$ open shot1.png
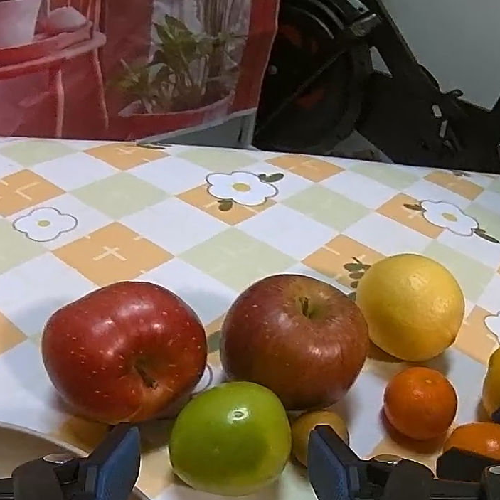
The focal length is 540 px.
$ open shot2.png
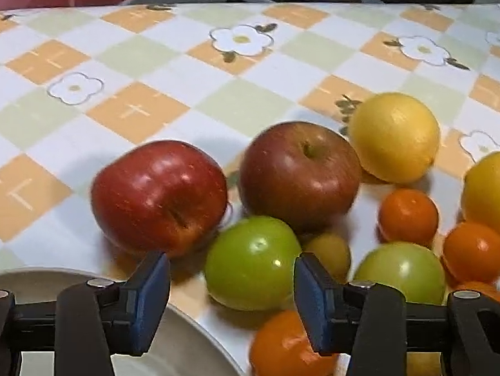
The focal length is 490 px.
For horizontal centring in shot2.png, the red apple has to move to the right.
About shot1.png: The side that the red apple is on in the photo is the left.
